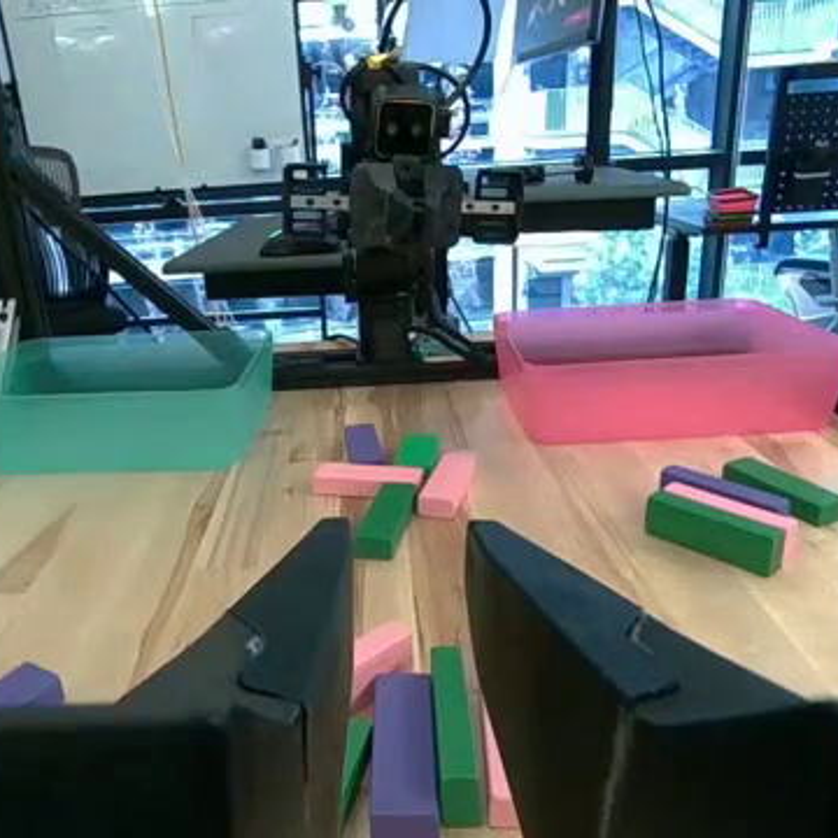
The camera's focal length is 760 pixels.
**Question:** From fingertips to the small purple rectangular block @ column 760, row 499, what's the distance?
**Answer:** 41.5 centimeters

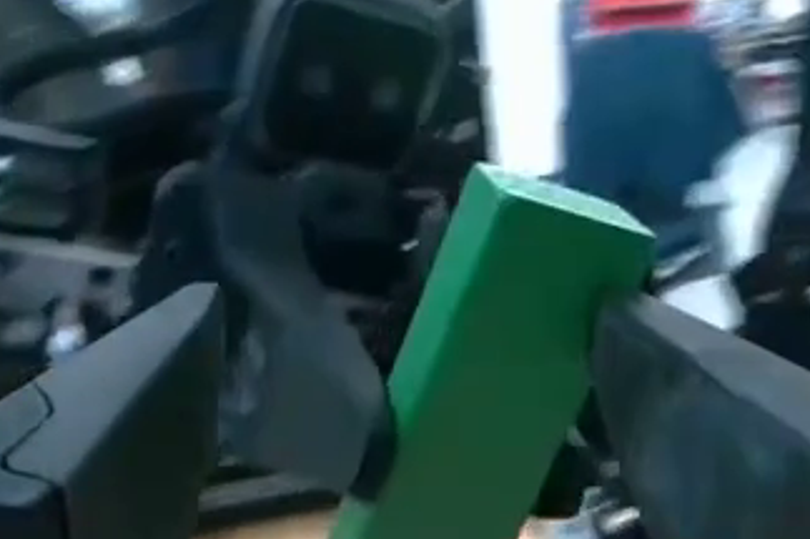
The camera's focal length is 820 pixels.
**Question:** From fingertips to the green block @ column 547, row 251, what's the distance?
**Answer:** 2.0 centimeters

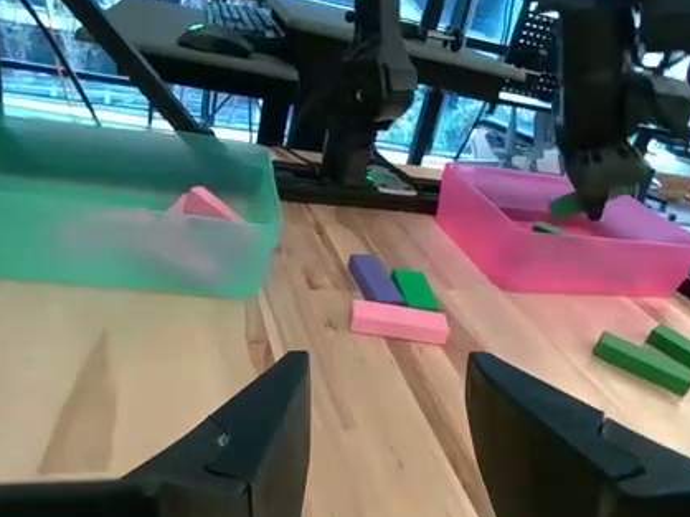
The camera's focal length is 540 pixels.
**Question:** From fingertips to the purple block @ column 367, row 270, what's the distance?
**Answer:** 35.7 centimeters

